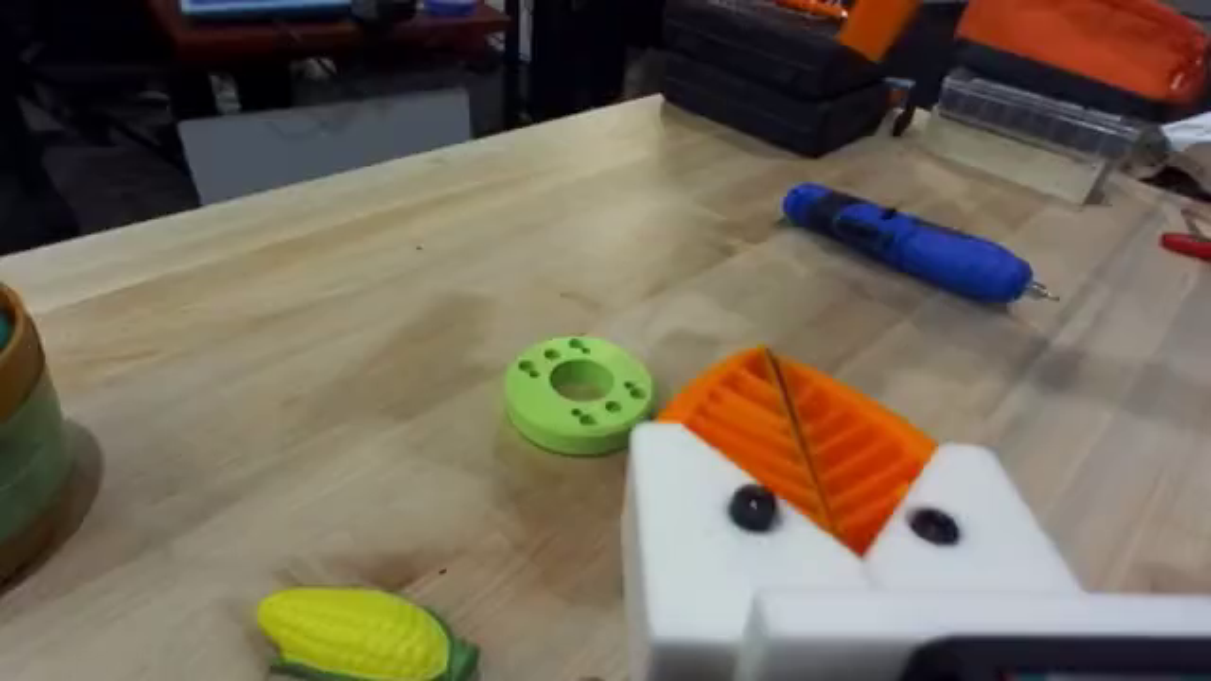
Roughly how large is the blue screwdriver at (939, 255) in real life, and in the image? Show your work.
Actual size ≈ 23.5 cm
Opposite edges: (783, 204), (1052, 293)
Size in pixels = sqrt((1052 - 783)^2 + (293 - 204)^2) = 283 px
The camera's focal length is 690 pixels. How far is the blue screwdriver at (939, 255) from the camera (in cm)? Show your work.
Depth = focal length * actual size / size in pixels = 690 * 23.5 / 283 = 57.3 cm
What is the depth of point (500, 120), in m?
2.44
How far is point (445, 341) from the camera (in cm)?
45.8
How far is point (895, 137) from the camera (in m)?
0.86
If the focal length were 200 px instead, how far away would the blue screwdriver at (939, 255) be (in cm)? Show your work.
Depth = focal length * actual size / size in pixels = 200 * 23.5 / 283 = 16.6 cm
